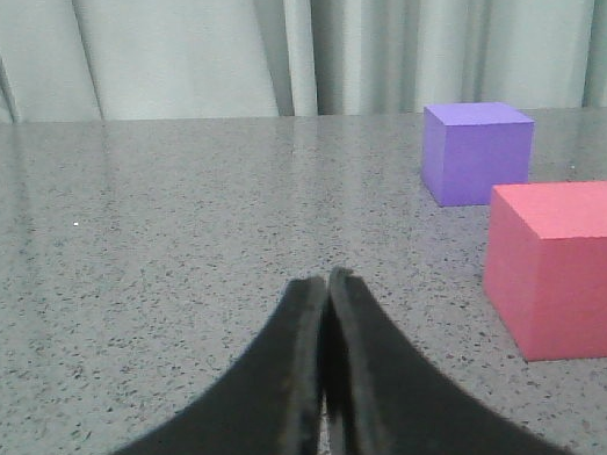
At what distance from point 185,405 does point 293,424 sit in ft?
0.574

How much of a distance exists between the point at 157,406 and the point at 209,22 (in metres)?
0.469

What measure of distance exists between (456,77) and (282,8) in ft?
0.692

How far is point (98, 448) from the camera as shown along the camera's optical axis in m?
0.215

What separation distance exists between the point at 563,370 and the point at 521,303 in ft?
0.101

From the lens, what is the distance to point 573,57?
62.2 cm

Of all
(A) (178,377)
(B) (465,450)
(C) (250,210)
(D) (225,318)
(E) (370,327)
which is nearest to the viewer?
(B) (465,450)

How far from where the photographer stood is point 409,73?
2.126 ft

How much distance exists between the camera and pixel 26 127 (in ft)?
2.061

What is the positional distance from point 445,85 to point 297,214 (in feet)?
1.082

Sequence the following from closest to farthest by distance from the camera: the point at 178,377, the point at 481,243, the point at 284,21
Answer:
the point at 178,377
the point at 481,243
the point at 284,21

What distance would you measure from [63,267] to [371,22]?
42.1 centimetres

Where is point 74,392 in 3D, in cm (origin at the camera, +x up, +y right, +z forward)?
(-6.7, -9.2, 24.2)

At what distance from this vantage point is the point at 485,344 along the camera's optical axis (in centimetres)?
25.8

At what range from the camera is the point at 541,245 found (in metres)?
0.224

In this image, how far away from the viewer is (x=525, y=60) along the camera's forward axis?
637 millimetres

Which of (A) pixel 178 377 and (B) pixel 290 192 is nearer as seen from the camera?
(A) pixel 178 377

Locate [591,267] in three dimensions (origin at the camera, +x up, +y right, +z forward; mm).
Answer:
(-16, 116, 228)

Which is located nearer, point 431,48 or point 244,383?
point 244,383

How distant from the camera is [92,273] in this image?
0.330 metres

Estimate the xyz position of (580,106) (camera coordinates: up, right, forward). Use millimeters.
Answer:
(142, 325, 650)

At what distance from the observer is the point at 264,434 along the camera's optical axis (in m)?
0.066

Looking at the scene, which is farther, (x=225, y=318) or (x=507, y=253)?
(x=225, y=318)
